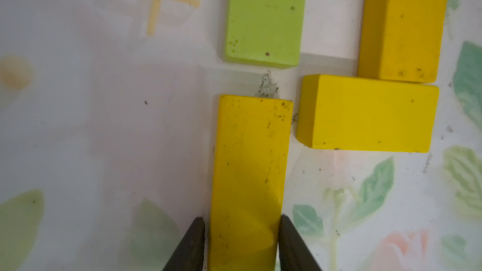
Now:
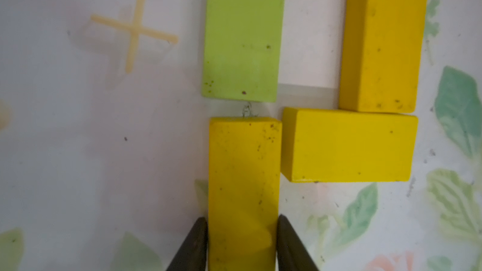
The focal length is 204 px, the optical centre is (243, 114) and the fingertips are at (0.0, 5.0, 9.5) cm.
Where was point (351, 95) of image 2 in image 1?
[373, 62]
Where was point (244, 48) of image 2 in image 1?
[269, 8]
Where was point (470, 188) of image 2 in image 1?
out of view
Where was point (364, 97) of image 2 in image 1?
[386, 64]
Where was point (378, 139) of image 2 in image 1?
[399, 108]
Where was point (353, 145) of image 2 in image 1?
[373, 112]
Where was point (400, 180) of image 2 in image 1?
[420, 151]
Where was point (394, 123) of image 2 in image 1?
[416, 92]
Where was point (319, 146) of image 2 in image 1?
[340, 112]
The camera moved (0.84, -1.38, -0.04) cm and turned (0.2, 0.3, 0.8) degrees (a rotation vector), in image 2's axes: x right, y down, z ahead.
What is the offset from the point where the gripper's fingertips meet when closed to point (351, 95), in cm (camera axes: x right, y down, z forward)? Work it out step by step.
Same point in image 1: (373, 62)
Lens distortion: small
Without the rotation = (373, 62) rotated by (-0.2, -0.3, -0.8) degrees = (371, 61)
Disparity in y = 61 - 95 = -34 px
Pixels from centre = 61 - 114 = -53 px
Depth = (focal length × move down - pixels from centre × move ahead) / disparity = (204 × (-1.38) - (-53) × (-0.04)) / (-34) = (-281.52 - 2.12) / (-34) = -283.64 / (-34) = 8.3 cm
Right of the camera = (x - centre x) × depth / focal length = (351 - 243) × 8.3 / 204 = 4.4 cm
Down from the camera = (y - centre y) × depth / focal length = (95 - 114) × 8.3 / 204 = -0.8 cm
Offset = (right, down, depth) - fingertips = (4.4, -0.8, 8.3) - (0.0, 5.0, 9.5) = (4.4, -5.8, -1.2) cm
If I closed now, would that point be between the fingertips? no
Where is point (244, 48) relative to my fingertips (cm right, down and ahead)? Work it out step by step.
Same point in image 1: (269, 8)
Lens distortion: small
Without the rotation = (269, 8) rotated by (-0.2, -0.3, -0.8) degrees = (266, 9)
Disparity in y = 9 - 48 = -39 px
Pixels from centre = 9 - 114 = -105 px
Depth = (focal length × move down - pixels from centre × move ahead) / disparity = (204 × (-1.38) - (-105) × (-0.04)) / (-39) = (-281.52 - 4.2) / (-39) = -285.72 / (-39) = 7.3 cm
Right of the camera ≈ 0.0 cm
Down from the camera ≈ -2.2 cm
Offset = (right, down, depth) - fingertips = (0.0, -2.2, 7.3) - (0.0, 5.0, 9.5) = (0.0, -7.2, -2.2) cm
If I closed now, would that point be between the fingertips? no
